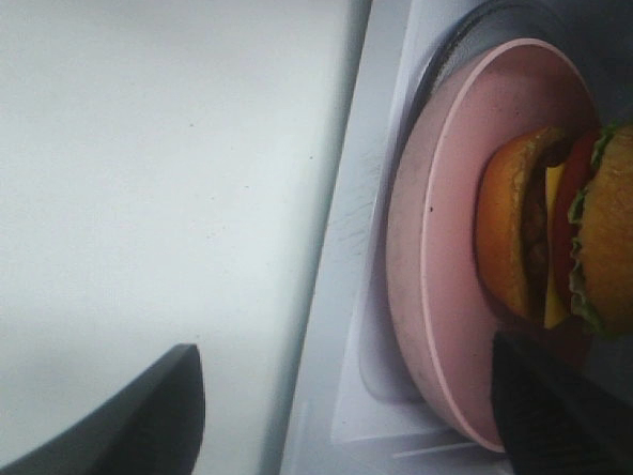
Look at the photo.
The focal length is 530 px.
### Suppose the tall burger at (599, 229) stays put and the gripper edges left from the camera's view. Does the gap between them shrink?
no

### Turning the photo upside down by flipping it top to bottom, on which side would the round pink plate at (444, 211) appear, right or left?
right

